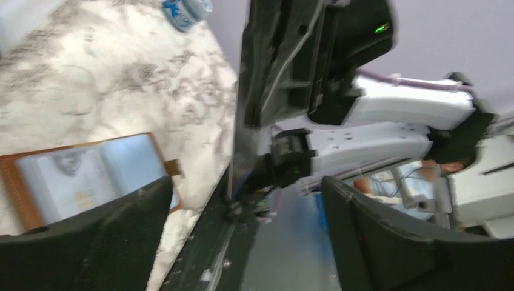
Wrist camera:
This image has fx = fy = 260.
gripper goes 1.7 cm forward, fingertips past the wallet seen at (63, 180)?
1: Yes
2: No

2

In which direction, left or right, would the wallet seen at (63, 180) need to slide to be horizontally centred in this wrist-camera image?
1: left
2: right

2

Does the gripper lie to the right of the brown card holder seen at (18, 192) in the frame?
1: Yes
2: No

1

